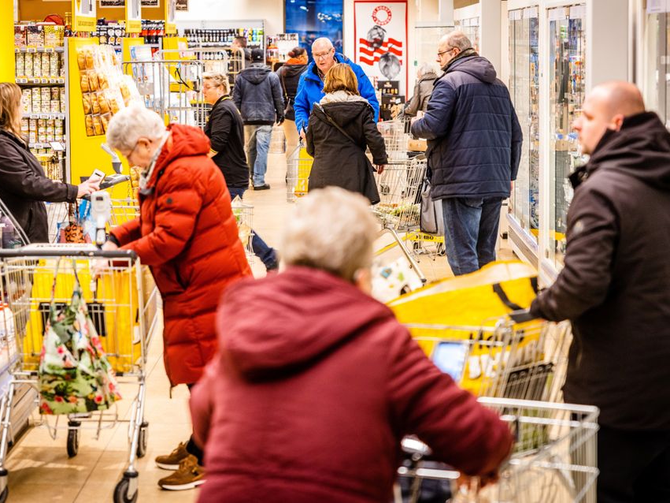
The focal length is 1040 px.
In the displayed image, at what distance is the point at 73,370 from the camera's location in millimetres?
4095

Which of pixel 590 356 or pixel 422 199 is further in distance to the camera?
pixel 422 199

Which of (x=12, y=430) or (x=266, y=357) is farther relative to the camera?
(x=12, y=430)

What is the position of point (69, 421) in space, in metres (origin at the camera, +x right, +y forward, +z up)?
(-1.21, 4.74, -0.77)

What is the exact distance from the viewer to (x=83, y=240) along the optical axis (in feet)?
21.4

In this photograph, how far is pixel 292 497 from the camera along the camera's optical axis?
2.02 meters

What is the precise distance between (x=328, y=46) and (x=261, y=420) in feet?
24.0

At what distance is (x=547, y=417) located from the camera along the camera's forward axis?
10.5 feet

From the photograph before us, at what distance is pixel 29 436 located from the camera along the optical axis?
17.4ft

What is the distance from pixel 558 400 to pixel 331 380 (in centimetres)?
251

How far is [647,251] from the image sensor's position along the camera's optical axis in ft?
10.0

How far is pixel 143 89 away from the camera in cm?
942

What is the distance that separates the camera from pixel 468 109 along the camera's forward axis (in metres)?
6.62

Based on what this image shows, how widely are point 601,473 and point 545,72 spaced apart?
516 centimetres

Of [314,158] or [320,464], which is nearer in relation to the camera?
[320,464]

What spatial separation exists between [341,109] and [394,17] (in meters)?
15.1

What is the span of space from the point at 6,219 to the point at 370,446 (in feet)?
12.5

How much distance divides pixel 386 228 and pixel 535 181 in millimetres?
4238

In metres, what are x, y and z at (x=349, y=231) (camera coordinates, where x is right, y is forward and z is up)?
(0.03, 2.13, 0.04)

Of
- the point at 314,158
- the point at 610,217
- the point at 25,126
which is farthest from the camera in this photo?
the point at 25,126

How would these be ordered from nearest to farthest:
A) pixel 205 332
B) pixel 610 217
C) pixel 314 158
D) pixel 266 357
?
1. pixel 266 357
2. pixel 610 217
3. pixel 205 332
4. pixel 314 158

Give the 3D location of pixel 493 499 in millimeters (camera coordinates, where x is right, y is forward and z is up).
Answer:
(398, 2632, -623)

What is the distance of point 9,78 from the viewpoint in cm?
904
